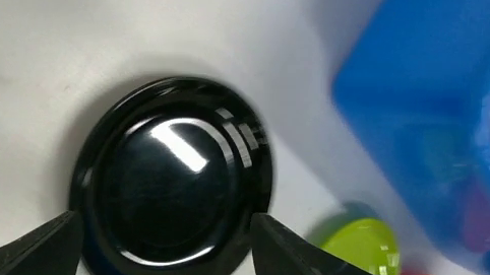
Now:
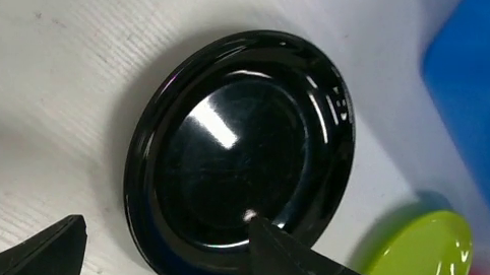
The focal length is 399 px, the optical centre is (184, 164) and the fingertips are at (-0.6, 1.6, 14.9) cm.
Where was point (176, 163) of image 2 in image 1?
[115, 191]
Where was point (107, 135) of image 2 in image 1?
[50, 171]
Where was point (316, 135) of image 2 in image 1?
[238, 160]
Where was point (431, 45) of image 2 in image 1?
[336, 76]
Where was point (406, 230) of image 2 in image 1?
[335, 237]
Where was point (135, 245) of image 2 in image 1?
[84, 265]
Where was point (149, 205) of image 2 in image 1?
[93, 230]
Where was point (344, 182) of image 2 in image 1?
[266, 200]
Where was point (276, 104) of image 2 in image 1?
[200, 135]
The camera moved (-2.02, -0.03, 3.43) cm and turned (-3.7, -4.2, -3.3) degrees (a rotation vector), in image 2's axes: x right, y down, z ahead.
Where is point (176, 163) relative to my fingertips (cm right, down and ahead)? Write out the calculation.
Match in image 1: (115, 191)
Lens distortion: small
With the camera's turn undone = (115, 191) rotated by (3.7, 4.2, 3.3) degrees = (144, 162)
Shift in x = 144 − 176 = -32 px
Pixels from centre = 144 − 184 = -40 px
Depth = (focal length × move right − pixels from centre × move ahead) / shift = (399 × (-2.02) − (-40) × 3.43) / (-32) = (-805.98 − (-137.2)) / (-32) = -668.78 / (-32) = 20.9 cm
Right of the camera = (x − centre x) × depth / focal length = (176 − 184) × 20.9 / 399 = -0.4 cm
Down from the camera = (y − centre y) × depth / focal length = (163 − 164) × 20.9 / 399 = -0.1 cm
From the fingertips = (right, down, depth) − fingertips = (-0.4, -0.1, 20.9) − (-0.6, 1.6, 14.9) = (0.2, -1.7, 6.0) cm
Between the fingers? no
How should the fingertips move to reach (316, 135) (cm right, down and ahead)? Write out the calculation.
Match in image 1: (238, 160)
Lens distortion: small
With the camera's turn undone = (238, 160) rotated by (3.7, 4.2, 3.3) degrees = (269, 138)
Shift in x = 269 − 316 = -47 px
Pixels from centre = 269 − 184 = 85 px
Depth = (focal length × move right − pixels from centre × move ahead) / shift = (399 × (-2.02) − 85 × 3.43) / (-47) = (-805.98 − 291.55) / (-47) = -1097.53 / (-47) = 23.4 cm
Right of the camera = (x − centre x) × depth / focal length = (316 − 184) × 23.4 / 399 = 7.7 cm
Down from the camera = (y − centre y) × depth / focal length = (135 − 164) × 23.4 / 399 = -1.7 cm
From the fingertips = (right, down, depth) − fingertips = (7.7, -1.7, 23.4) − (-0.6, 1.6, 14.9) = (8.3, -3.3, 8.5) cm
Between the fingers? no
